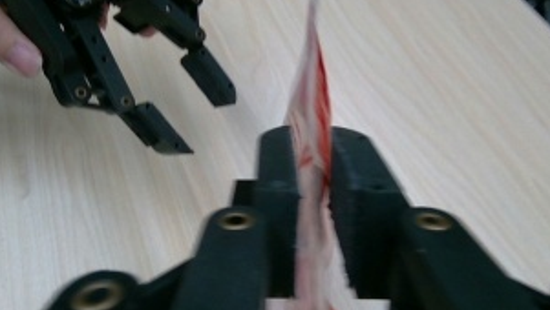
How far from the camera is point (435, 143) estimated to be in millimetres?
354

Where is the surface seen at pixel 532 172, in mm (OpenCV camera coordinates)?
(230, 15, 352)

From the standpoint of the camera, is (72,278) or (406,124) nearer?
(72,278)

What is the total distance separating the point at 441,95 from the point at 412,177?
100 mm

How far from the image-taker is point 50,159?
30.4 cm

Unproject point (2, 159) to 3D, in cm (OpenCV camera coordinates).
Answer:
(-20.5, 0.3, 29.9)

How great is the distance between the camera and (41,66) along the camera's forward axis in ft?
0.615

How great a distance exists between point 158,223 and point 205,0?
23.6 centimetres

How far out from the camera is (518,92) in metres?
0.395

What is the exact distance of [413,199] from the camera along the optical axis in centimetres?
32.5

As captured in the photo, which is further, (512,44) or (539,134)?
(512,44)

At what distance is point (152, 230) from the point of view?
0.289m

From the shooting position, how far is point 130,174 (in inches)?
12.07

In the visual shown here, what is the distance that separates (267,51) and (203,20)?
0.238 feet

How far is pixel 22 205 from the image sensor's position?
286 millimetres

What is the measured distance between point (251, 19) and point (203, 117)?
12.7 centimetres

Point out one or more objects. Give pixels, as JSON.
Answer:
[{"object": "pouch", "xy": [311, 99]}]

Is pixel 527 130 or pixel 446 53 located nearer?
pixel 527 130
